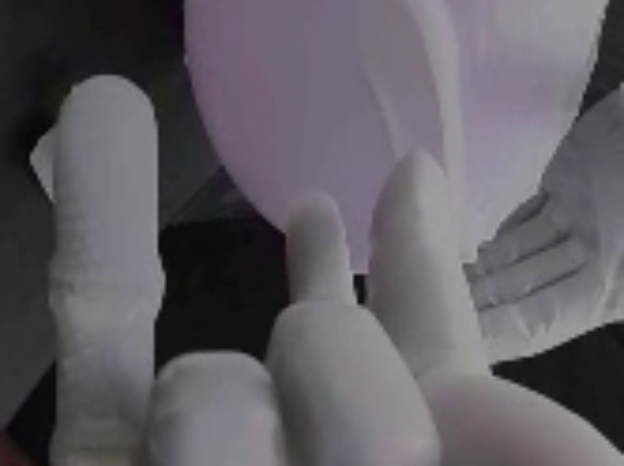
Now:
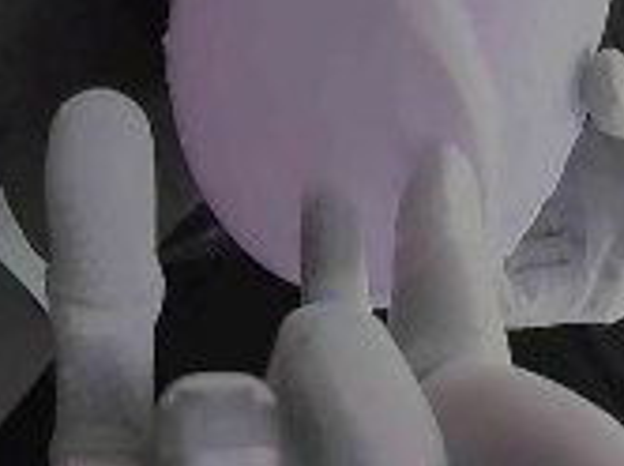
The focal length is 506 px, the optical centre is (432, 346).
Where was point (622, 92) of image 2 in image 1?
moved
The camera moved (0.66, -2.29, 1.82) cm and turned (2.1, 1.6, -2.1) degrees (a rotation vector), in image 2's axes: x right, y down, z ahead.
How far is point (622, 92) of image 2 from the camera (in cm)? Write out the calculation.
In image 1: it moved, so can't triangulate
Estimated depth: about 15.5 cm
